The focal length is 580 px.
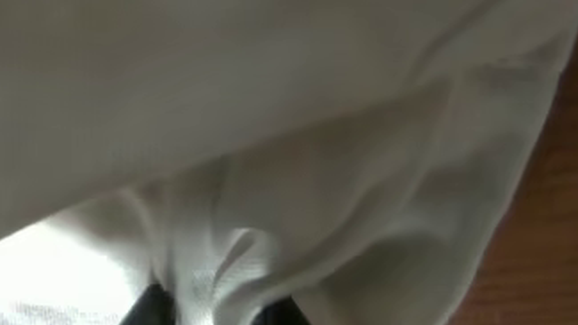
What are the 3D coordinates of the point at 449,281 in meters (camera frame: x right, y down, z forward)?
(0.027, 0.020, 0.104)

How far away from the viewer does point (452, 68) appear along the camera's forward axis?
80mm

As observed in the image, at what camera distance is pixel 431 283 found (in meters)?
0.10

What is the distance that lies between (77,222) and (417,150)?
0.171ft

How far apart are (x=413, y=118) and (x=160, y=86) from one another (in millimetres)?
36

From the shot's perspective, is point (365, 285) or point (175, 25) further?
point (365, 285)

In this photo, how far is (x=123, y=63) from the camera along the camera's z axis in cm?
7.3

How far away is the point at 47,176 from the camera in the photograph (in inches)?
3.13

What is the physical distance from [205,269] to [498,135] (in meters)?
0.05

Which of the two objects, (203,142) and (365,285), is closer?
(203,142)

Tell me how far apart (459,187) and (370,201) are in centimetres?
1.4

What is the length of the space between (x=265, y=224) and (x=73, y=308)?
0.118 ft

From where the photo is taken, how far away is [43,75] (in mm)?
72

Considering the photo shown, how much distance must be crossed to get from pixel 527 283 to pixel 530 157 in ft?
0.10

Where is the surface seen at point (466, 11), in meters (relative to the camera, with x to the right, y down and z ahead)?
(0.022, -0.019, 0.075)

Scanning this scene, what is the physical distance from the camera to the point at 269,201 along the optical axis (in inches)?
3.43

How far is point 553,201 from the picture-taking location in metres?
0.10

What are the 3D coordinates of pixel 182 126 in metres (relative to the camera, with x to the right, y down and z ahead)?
(-0.015, -0.005, 0.078)

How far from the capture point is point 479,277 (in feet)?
0.36

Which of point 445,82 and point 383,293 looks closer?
point 445,82

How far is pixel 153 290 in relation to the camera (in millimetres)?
90
